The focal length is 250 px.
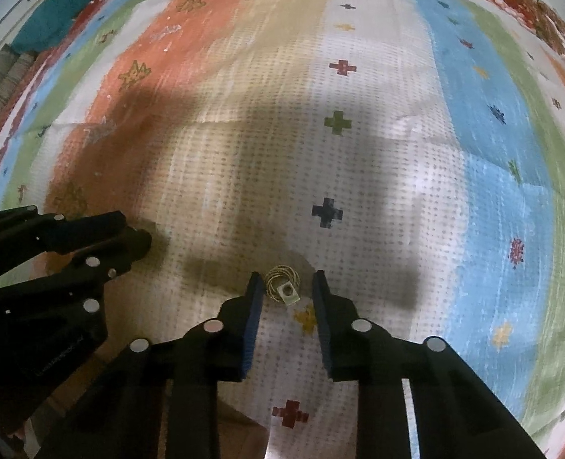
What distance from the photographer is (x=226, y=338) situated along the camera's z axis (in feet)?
0.24

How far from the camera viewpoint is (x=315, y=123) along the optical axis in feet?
0.46

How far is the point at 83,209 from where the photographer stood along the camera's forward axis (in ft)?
0.46

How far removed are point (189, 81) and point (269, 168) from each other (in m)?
0.11

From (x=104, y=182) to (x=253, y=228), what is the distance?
0.397ft

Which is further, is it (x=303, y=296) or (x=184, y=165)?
(x=184, y=165)

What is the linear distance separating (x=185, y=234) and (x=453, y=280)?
0.506ft

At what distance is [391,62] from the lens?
0.15 meters

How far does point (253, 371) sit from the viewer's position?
0.12 metres

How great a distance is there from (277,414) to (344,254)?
9.8 centimetres

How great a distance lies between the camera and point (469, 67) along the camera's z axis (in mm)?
145

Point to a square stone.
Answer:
(285, 288)

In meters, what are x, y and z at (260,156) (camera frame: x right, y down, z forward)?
(-0.013, -0.042, 0.139)

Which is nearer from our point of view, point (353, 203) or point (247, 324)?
point (247, 324)

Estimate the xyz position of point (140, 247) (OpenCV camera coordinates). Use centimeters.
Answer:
(-8.3, 1.1, 12.6)

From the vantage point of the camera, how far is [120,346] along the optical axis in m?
0.12

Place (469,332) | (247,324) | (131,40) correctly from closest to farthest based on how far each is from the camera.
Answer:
(247,324), (469,332), (131,40)

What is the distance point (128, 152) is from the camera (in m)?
0.15
